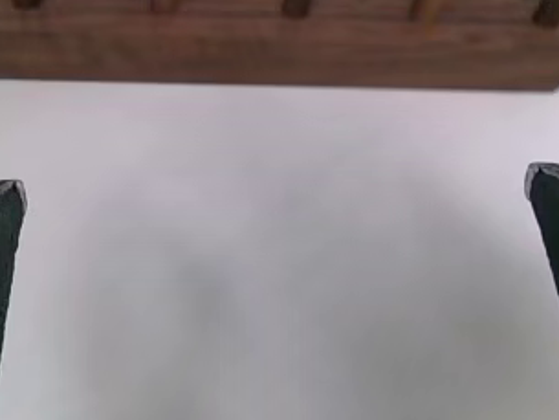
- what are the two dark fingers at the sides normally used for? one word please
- gripping
- the spot at (550, 109) or the spot at (83, 162) nearer to camera
- The spot at (83, 162).
- What's the distance from my viewpoint to the spot at (178, 349)?
- 16.1 centimeters.
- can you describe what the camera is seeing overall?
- most of the view is a plain, blurry white or pale grey surface. a brown wooden piece with some slats or pegs runs across the top, and dark gripper fingertips poke in at the left and right edges.
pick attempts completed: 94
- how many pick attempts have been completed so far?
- 94 pick attempts have been completed.
- Which has the larger distance to the camera, the point @ (217, 30) or the spot at (0, 314)?
- The point @ (217, 30).
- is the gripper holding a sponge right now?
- no, there's nothing between the fingers.
